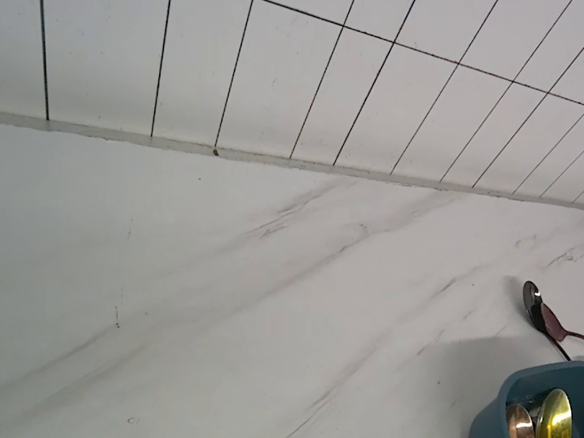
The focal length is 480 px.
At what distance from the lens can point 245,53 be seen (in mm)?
432

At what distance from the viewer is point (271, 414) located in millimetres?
344

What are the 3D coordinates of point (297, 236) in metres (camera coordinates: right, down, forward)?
(0.009, 0.017, 0.454)

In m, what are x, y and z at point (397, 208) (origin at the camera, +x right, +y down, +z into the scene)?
(0.119, -0.010, 0.527)

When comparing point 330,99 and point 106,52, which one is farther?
point 330,99

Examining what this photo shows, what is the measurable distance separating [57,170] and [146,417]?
0.196 m

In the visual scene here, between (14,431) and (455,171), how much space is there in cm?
49.2

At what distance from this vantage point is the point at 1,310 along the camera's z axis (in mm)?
338

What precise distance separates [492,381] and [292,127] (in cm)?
30.1

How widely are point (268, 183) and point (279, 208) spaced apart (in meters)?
0.028

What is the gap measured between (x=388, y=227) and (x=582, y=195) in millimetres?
390

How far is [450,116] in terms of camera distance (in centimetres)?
52.1

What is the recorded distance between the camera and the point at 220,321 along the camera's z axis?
1.240ft

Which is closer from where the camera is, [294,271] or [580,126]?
[294,271]

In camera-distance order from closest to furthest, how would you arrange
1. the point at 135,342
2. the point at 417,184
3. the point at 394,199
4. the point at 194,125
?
1. the point at 135,342
2. the point at 194,125
3. the point at 394,199
4. the point at 417,184

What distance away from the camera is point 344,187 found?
0.517 m

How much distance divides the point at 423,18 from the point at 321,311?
0.256m

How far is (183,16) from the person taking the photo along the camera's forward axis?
40.5 cm

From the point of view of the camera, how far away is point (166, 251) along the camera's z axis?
0.401 metres

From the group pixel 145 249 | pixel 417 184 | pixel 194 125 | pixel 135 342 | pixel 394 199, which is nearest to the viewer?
pixel 135 342

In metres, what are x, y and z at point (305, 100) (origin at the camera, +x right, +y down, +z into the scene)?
(0.018, -0.100, 0.472)

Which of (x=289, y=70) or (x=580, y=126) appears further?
(x=580, y=126)

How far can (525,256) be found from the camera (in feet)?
1.843
